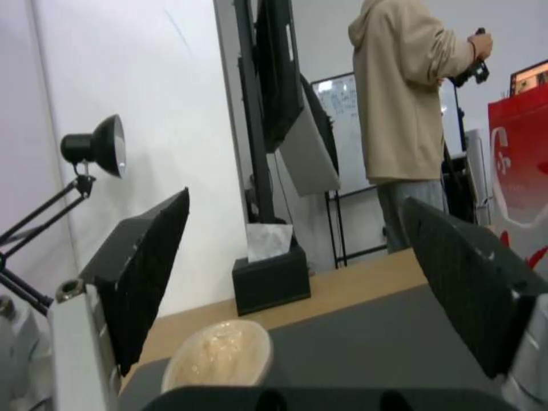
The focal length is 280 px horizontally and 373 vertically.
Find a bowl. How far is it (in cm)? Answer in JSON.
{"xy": [220, 354], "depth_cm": 47.9}
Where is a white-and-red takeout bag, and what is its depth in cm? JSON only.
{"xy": [517, 154], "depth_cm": 47.0}
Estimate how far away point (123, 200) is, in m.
0.87
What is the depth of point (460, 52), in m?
1.09
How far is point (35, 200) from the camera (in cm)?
83.1
